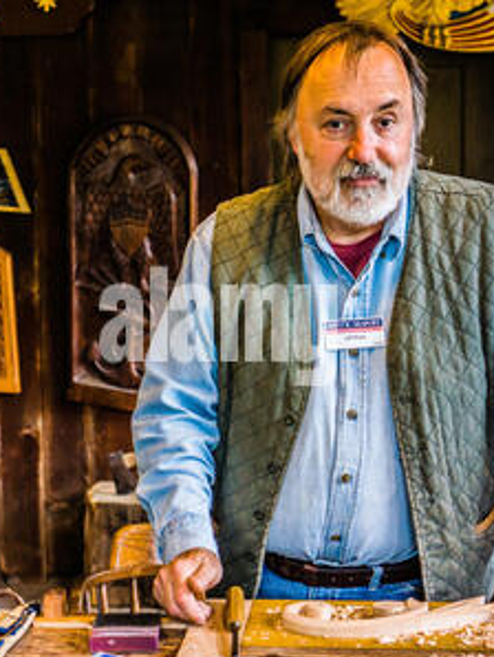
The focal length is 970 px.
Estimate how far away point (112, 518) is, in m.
3.768
